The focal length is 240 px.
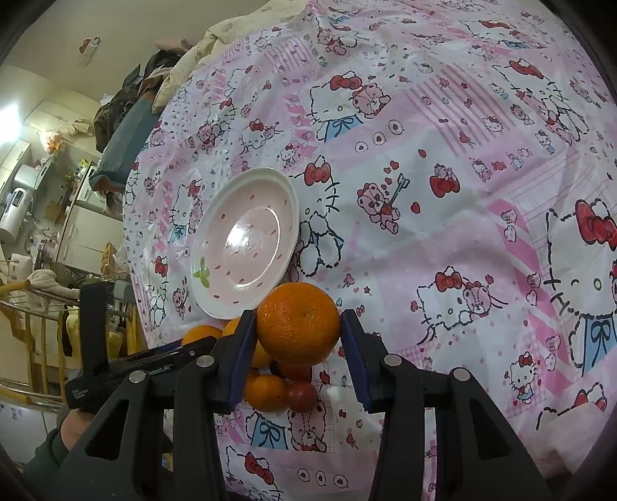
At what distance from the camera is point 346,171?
0.23 meters

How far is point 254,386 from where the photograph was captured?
0.20 m

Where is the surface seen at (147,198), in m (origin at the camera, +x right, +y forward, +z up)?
(-0.375, 0.493, 0.143)

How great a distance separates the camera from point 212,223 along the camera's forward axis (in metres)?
0.35

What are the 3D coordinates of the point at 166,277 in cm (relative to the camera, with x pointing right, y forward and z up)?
(-23.3, 37.2, -3.7)

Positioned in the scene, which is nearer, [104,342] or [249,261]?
[104,342]

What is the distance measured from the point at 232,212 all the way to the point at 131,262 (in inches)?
13.70

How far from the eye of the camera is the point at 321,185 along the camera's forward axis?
0.25 meters

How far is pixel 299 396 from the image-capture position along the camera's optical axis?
18.9cm

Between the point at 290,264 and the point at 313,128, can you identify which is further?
the point at 313,128

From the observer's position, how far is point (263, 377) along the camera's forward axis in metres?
0.21

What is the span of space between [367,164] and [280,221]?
0.12m

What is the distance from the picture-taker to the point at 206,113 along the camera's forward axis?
433 mm

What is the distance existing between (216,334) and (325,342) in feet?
0.63

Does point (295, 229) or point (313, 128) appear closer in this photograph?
point (295, 229)

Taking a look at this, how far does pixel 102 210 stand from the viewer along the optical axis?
1922mm

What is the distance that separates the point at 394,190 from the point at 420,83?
139 millimetres
